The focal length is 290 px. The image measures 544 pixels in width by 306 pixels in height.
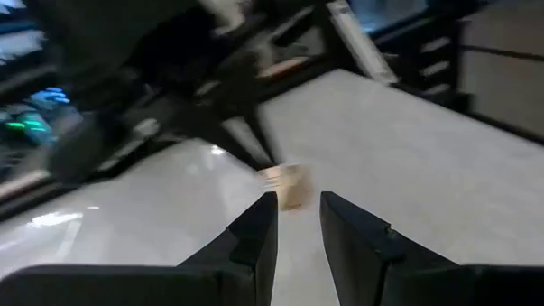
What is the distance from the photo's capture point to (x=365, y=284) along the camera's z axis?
7.0 centimetres

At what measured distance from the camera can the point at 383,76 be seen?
0.39 metres

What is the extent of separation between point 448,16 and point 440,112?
284mm

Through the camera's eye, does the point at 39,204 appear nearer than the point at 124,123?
No

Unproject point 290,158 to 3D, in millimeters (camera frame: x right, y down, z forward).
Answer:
(20, 6, 314)

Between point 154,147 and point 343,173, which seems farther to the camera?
point 154,147

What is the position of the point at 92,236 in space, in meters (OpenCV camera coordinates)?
(-0.200, 0.093, 0.324)

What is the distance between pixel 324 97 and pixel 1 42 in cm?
104.0

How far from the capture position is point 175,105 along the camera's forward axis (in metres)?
0.16

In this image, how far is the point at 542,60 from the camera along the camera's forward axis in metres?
1.25

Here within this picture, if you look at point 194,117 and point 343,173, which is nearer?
point 194,117

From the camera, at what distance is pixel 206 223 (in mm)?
277

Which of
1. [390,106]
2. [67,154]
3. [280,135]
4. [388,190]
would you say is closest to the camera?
[67,154]

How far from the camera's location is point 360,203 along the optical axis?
0.23m

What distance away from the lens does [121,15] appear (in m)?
0.12

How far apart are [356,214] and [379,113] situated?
0.884 ft

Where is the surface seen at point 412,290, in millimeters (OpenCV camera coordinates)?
(25, 24, 51)

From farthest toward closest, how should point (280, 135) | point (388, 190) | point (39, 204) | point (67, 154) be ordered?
point (39, 204) → point (280, 135) → point (388, 190) → point (67, 154)

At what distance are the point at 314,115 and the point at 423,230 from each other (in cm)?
21.3

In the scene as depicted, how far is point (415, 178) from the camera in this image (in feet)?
0.76

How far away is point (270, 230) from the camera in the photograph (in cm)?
7.4

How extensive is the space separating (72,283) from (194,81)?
14.3 cm

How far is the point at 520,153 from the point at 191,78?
24.1cm
